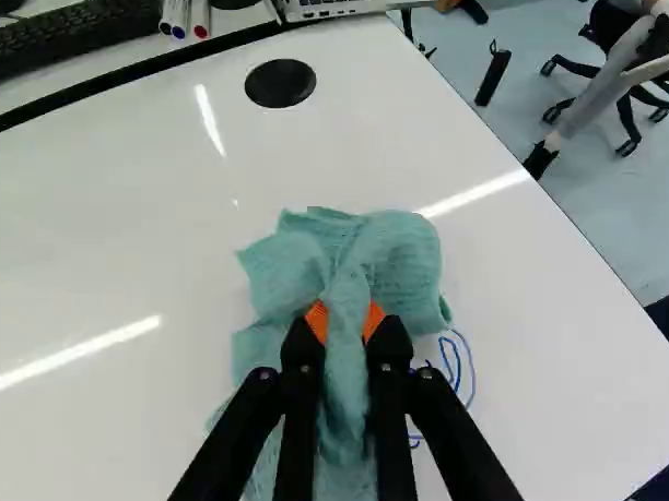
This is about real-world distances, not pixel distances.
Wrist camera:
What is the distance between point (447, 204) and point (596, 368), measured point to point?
approx. 18.2 centimeters
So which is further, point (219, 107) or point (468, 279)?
point (219, 107)
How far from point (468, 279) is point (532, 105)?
approx. 175.7 centimeters
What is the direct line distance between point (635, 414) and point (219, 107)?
approx. 50.0 centimeters
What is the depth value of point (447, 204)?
approx. 26.0 centimeters
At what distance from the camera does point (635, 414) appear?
approx. 17.7 centimeters
